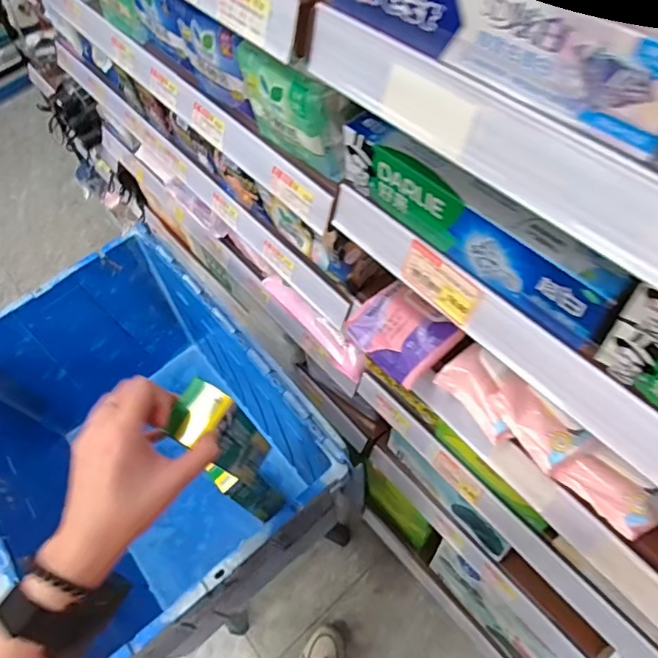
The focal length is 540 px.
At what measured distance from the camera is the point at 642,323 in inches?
11.75

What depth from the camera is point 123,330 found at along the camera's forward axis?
3.415 feet

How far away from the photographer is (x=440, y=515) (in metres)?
0.897

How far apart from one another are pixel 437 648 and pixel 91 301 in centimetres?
103.0

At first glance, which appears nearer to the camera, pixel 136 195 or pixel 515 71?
pixel 515 71

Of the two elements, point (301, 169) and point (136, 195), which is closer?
point (301, 169)

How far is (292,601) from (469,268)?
114.4 centimetres

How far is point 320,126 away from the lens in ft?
1.456

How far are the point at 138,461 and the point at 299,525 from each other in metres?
0.339

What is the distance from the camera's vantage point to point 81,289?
3.005 feet

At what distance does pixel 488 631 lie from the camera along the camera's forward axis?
40.76 inches

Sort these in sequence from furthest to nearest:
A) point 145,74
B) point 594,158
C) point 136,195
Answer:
point 136,195
point 145,74
point 594,158

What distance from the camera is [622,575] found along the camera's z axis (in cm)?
46.0

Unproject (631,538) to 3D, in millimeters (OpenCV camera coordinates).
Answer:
(239, 165, 424)

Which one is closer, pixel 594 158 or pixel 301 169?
pixel 594 158

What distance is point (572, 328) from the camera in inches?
13.60

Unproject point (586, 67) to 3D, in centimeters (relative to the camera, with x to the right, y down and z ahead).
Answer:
(11.1, -11.3, 23.1)

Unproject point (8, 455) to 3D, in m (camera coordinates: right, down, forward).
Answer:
(-0.496, 0.196, 0.832)

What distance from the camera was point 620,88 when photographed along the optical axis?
226 millimetres

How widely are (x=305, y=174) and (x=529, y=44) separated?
0.284 meters

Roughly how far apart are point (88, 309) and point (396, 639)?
3.182ft

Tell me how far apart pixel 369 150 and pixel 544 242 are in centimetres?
14.9

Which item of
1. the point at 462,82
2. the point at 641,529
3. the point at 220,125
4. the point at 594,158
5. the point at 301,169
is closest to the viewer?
the point at 594,158
